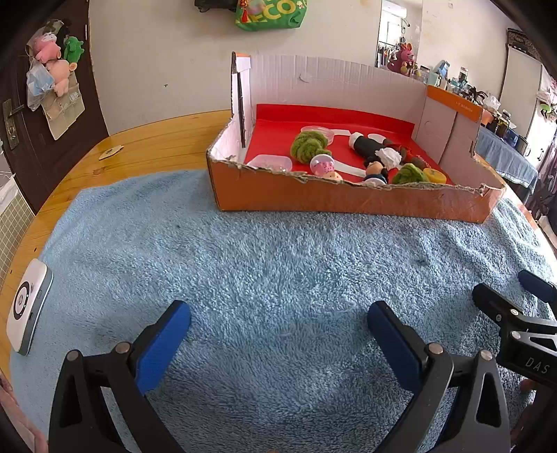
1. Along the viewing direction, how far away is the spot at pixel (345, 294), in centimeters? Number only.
12.1
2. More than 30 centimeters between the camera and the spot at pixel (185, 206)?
no
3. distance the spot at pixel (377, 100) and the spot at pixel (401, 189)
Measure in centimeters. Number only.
22.7
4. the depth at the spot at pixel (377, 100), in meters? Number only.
0.248
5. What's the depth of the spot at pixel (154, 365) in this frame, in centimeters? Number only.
6.3
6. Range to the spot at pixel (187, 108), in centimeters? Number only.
102.4
